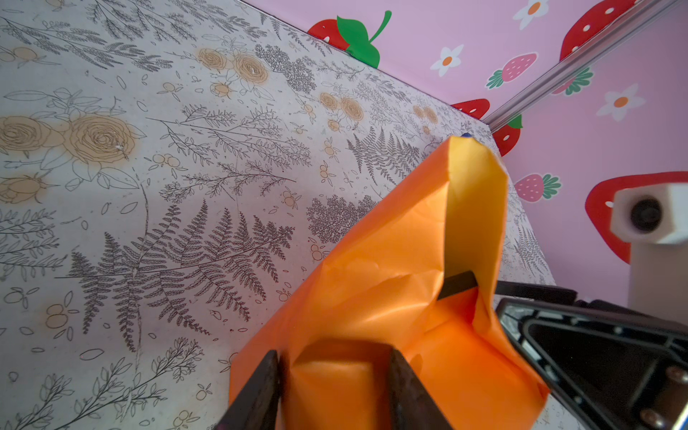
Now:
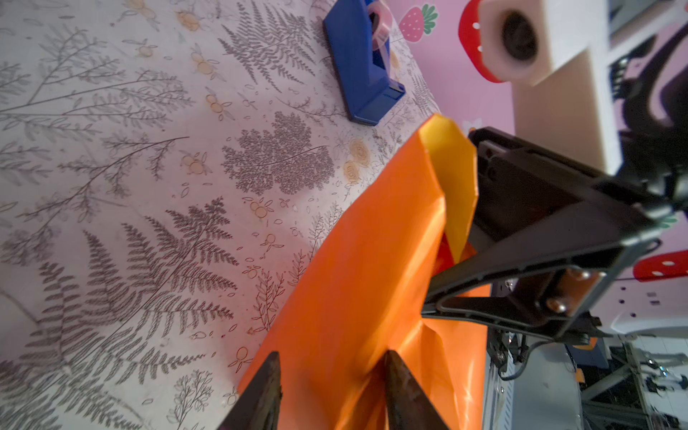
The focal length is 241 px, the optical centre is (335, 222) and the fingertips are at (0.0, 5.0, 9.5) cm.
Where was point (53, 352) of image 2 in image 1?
[138, 256]
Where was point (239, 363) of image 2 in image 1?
[228, 366]
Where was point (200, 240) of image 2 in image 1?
[262, 247]
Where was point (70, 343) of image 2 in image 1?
[149, 257]
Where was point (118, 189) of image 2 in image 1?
[237, 189]
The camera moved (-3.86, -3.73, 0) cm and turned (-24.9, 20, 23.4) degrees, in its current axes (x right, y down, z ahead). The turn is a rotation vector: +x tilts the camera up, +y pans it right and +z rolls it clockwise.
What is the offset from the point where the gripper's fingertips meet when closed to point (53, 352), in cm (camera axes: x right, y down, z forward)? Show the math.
In image 1: (138, 256)
Lens distortion: small
Corrected for the turn = (138, 256) rotated by (24.9, -20, -23.4) degrees = (-21, 273)
Shift in y = 273 − 352 = -79 px
Pixels from centre = 273 − 222 = 51 px
Depth = (focal length × move down − pixels from centre × move ahead) ÷ shift = (241 × (-3.73) − 51 × 0) ÷ (-79) = (-898.93 − 0) ÷ (-79) = -898.93 ÷ (-79) = 11.4 cm
Right of the camera ≈ -13.4 cm
Down from the camera ≈ 5.8 cm
Offset = (right, down, depth) − fingertips = (-13.4, 5.8, 11.4) − (0.0, 5.0, 9.5) = (-13.4, 0.8, 1.9) cm
Is that point where the fingertips would close? no
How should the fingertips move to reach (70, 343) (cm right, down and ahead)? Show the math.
In image 1: (149, 257)
Lens distortion: small
Corrected for the turn = (149, 257) rotated by (24.9, -20, -23.4) degrees = (-1, 266)
Shift in y = 266 − 343 = -77 px
Pixels from centre = 266 − 222 = 44 px
Depth = (focal length × move down − pixels from centre × move ahead) ÷ shift = (241 × (-3.73) − 44 × 0) ÷ (-77) = (-898.93 − 0) ÷ (-77) = -898.93 ÷ (-77) = 11.7 cm
Right of the camera ≈ -13.0 cm
Down from the camera ≈ 5.5 cm
Offset = (right, down, depth) − fingertips = (-13.0, 5.5, 11.7) − (0.0, 5.0, 9.5) = (-13.0, 0.5, 2.2) cm
Is that point where the fingertips would close? no
